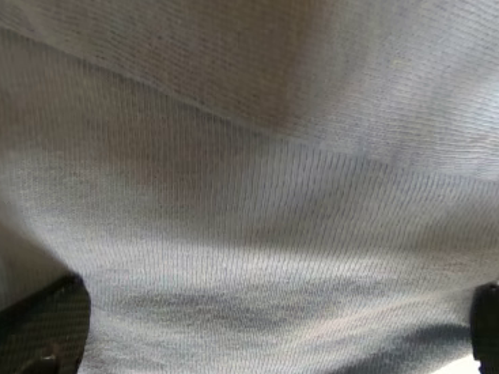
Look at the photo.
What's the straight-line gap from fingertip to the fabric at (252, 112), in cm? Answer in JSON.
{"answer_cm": 4.4}
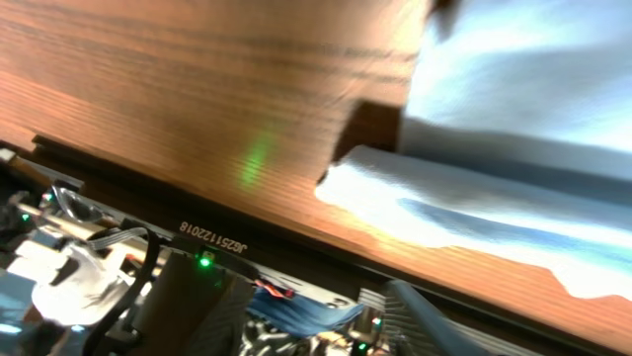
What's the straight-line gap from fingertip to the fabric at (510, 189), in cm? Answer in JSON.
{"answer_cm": 6.1}
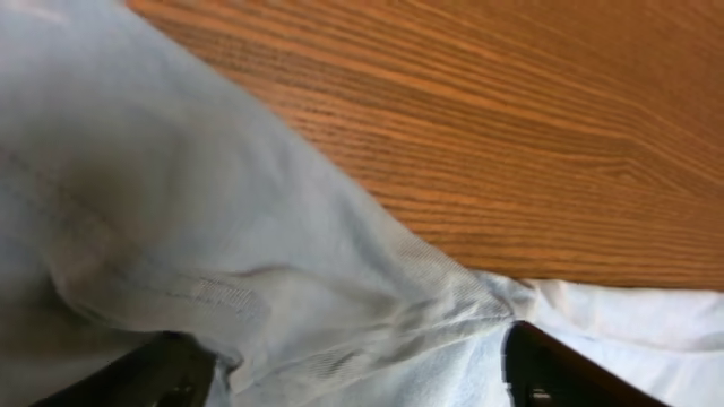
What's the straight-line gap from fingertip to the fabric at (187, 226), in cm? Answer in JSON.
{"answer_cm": 5.4}
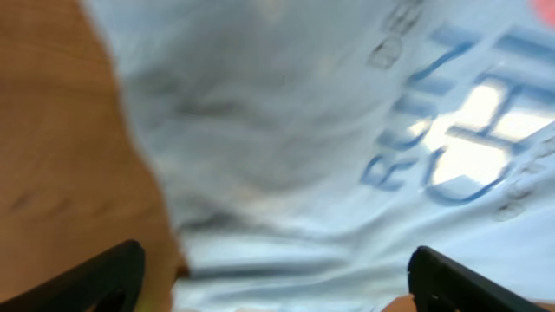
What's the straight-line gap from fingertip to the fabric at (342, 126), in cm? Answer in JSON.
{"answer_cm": 11.2}
